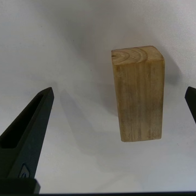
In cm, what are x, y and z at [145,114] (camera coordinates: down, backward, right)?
(1.1, -11.4, 3.1)

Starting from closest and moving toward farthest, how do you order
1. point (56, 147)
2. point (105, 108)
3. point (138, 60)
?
point (138, 60)
point (105, 108)
point (56, 147)

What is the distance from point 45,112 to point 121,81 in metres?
0.05

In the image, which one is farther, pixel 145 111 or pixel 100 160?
pixel 100 160

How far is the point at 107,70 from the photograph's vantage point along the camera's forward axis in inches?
5.19

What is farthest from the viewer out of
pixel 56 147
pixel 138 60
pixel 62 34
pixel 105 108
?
pixel 56 147

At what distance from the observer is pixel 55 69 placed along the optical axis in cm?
13.4

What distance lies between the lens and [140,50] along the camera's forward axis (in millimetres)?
114

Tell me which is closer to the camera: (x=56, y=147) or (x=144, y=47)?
(x=144, y=47)

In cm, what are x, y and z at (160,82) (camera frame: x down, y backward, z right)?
(-0.9, -10.2, 3.7)

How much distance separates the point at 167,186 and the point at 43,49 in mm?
203

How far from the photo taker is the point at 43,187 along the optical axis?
0.702 ft

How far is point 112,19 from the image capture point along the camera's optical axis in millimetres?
114

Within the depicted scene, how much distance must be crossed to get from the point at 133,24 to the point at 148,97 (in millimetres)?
49

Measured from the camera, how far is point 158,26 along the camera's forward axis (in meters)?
0.11

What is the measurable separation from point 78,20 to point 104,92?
0.06m

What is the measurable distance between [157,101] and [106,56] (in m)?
0.05

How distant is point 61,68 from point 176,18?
87mm

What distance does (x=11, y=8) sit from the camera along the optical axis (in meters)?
0.11

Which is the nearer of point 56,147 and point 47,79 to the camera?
point 47,79

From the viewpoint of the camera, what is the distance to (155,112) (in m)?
0.11

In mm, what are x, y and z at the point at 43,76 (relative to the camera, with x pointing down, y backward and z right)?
(-16, -137, -41)

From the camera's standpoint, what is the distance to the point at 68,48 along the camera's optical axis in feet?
0.41
